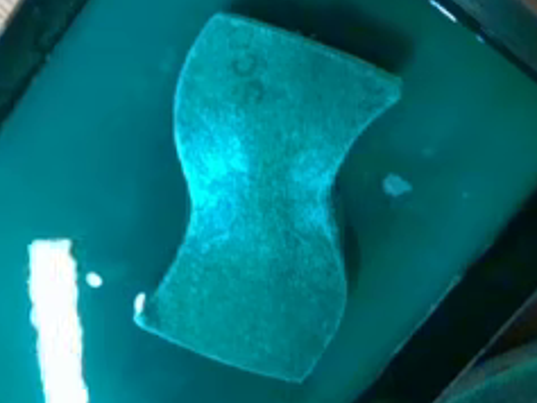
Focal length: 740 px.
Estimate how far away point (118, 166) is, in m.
0.28
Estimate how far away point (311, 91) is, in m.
0.24
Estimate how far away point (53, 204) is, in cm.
28.1
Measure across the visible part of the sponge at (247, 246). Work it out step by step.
Physical span ≈ 12.3 cm
Edges: (218, 361), (302, 39)
Apparent span = √((302 - 218)² + (361 - 39)²) = 333 px
